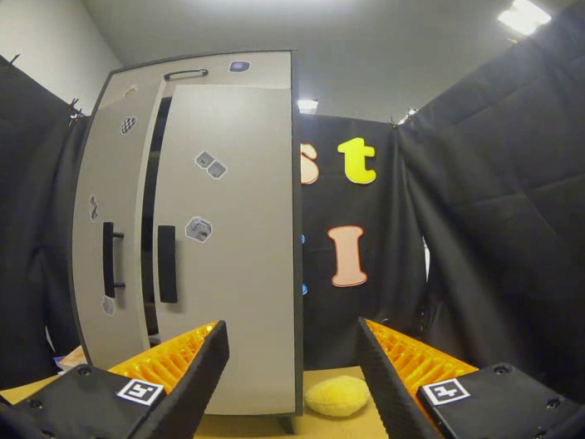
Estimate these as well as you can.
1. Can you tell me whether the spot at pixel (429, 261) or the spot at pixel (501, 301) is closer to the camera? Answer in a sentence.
The spot at pixel (501, 301) is closer.
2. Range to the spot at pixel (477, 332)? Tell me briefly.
65.8 cm, roughly.
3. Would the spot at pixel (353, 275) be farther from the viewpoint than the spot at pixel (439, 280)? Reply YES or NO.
YES
